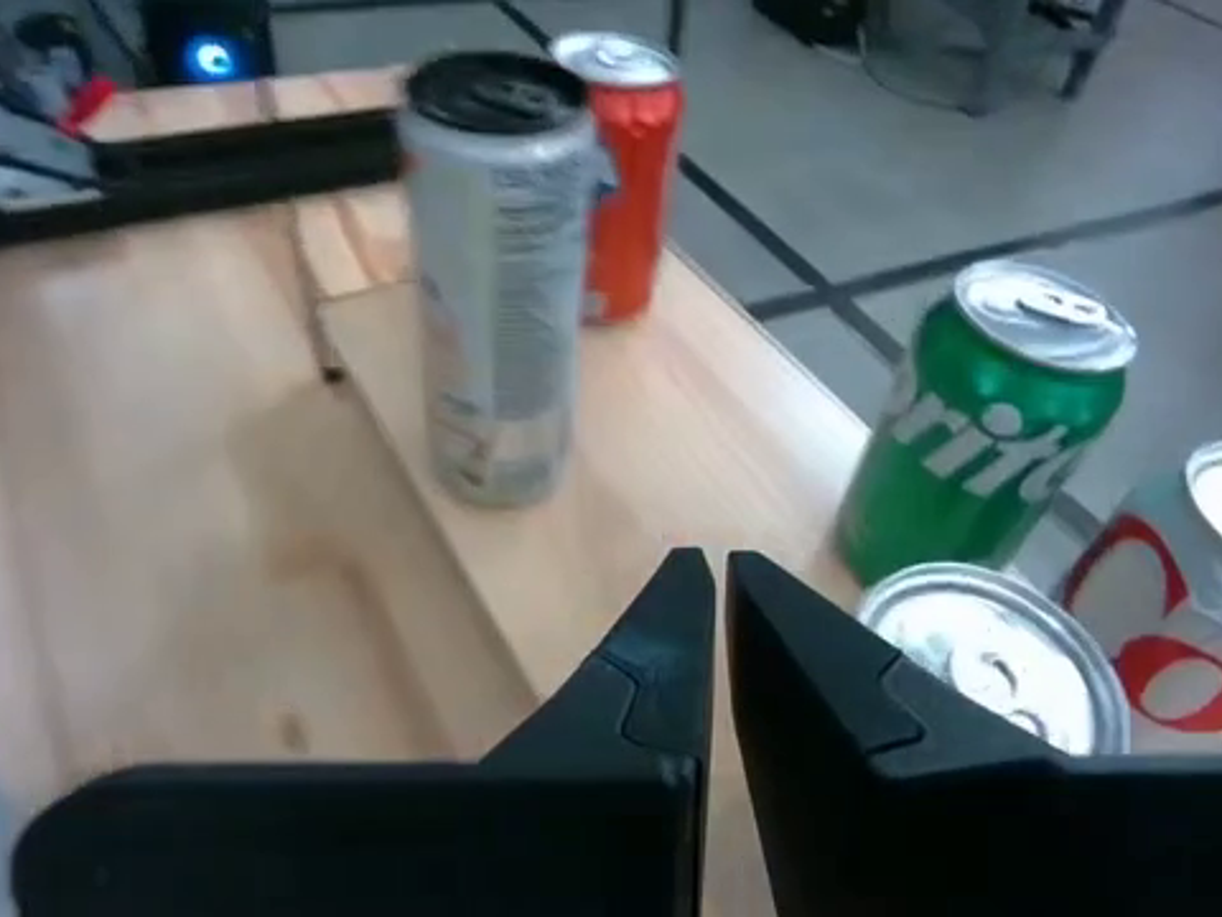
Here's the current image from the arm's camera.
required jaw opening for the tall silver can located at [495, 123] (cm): 5.1
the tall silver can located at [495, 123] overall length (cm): 16.0
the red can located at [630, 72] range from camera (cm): 34.8
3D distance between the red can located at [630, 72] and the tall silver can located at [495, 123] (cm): 13.9
